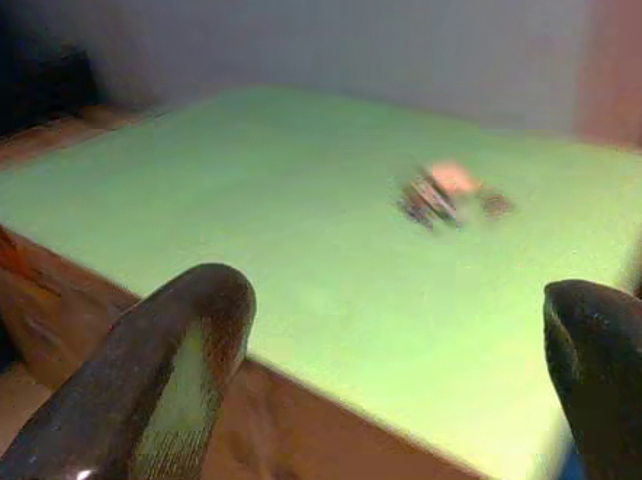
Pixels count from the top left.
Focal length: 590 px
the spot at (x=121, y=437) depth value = 6.1cm
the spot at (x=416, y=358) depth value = 37.9cm
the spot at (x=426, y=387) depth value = 35.8cm
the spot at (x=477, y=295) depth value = 42.8cm
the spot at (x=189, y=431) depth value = 7.8cm
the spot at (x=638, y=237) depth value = 48.0cm
